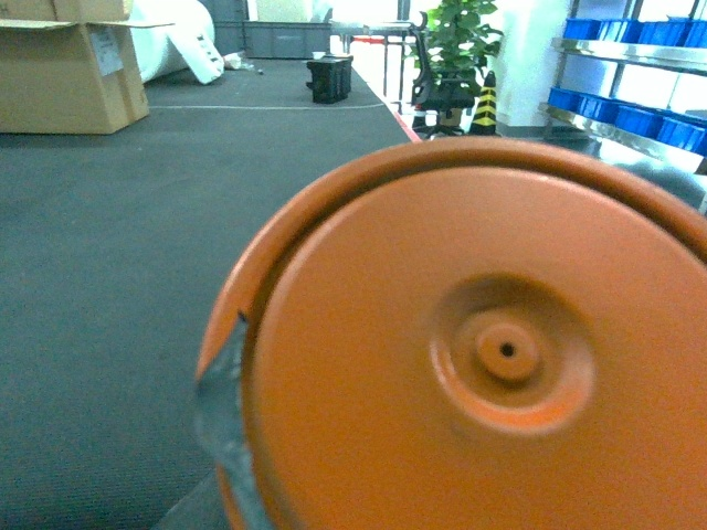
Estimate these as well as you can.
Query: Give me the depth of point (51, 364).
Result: 0.412 metres.
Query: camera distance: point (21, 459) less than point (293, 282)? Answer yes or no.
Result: No.
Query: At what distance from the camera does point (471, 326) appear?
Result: 0.088 metres.
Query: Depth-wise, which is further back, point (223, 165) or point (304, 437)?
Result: Point (223, 165).
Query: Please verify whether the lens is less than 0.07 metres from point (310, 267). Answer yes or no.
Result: No.
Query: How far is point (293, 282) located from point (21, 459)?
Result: 0.364 metres.
